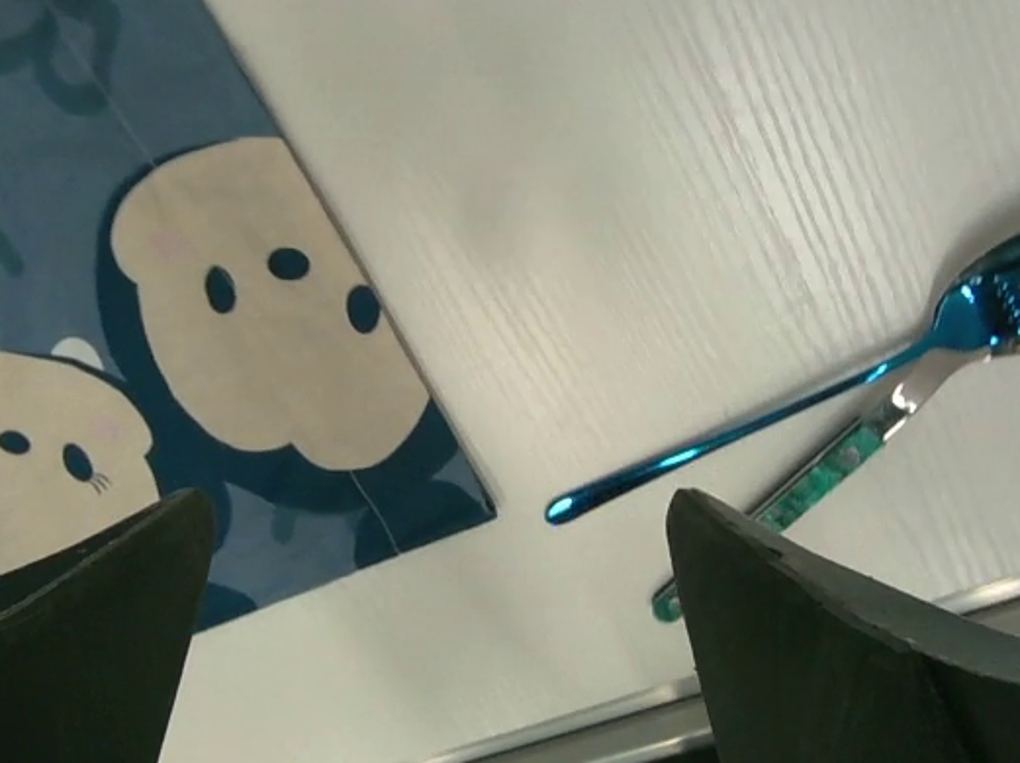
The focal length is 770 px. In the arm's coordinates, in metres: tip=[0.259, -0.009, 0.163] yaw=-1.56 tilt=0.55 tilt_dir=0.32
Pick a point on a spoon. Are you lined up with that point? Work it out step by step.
Spoon: at (999, 310)
Going straight down, the gripper lands at: (517, 315)
Error right in the picture: about 0.161 m
Error up in the picture: about 0.013 m
Picture right, in the arm's axes = (cos(yaw), sin(yaw)) = (cos(-1.56), sin(-1.56)) = (0.011, -1.000)
Picture up, in the arm's axes = (-sin(yaw), cos(yaw)) = (1.000, 0.011)
Move = error right * picture right + error up * picture up = 0.161 * (0.011, -1.000) + 0.013 * (1.000, 0.011) = (0.015, -0.161) m
New position = tip + move = (0.259, -0.009) + (0.015, -0.161) = (0.274, -0.170) m
Distance to move = sqrt(0.015^2 + (-0.161)^2) = 0.162 m
Lined up (within 0.02 m)? 0.162 >= 0.02, so no
